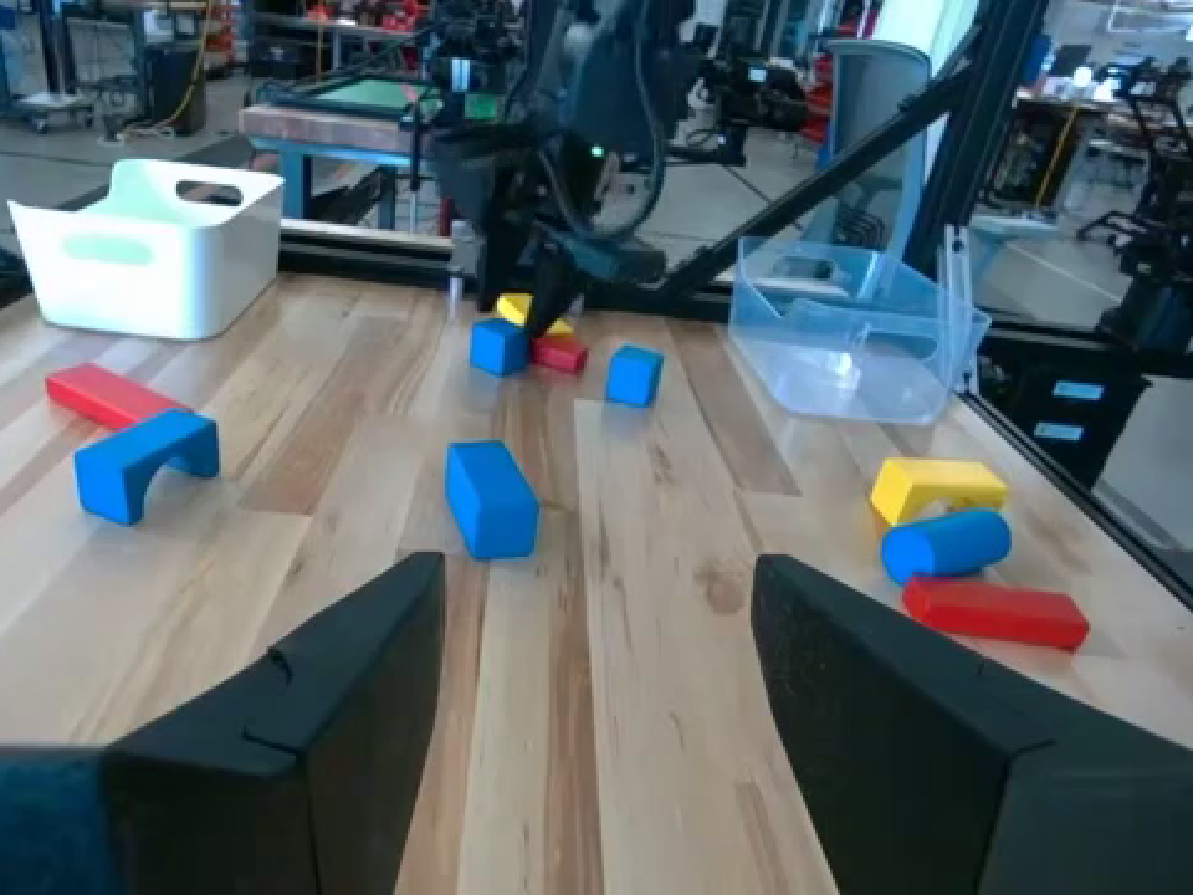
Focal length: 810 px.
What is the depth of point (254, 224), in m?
0.60
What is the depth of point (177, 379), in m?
0.51
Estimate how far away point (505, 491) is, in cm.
37.6
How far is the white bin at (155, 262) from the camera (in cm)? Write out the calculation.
True size ≈ 18.2 cm
Opposite edges: (18, 238), (276, 257)
Size in pixels = √((276 - 18)² + (257 - 238)²) = 259 px
Distance from the camera = focal length · true size / size in pixels = 810 · 18.2 / 259 = 56.9 cm
